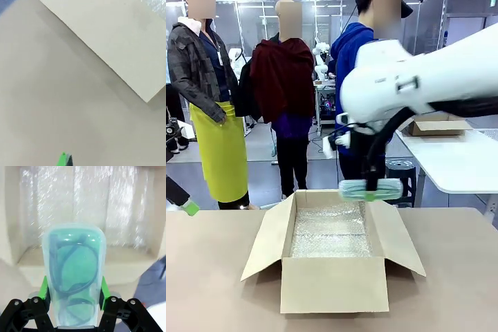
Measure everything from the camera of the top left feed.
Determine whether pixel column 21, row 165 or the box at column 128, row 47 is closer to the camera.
the box at column 128, row 47
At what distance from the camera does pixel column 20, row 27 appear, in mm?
463 millimeters
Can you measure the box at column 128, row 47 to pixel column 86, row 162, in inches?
9.3 inches
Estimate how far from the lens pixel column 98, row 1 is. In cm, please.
36.7 centimeters
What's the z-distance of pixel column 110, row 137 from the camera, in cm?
39.0 centimeters
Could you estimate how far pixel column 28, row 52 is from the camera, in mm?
448 millimeters
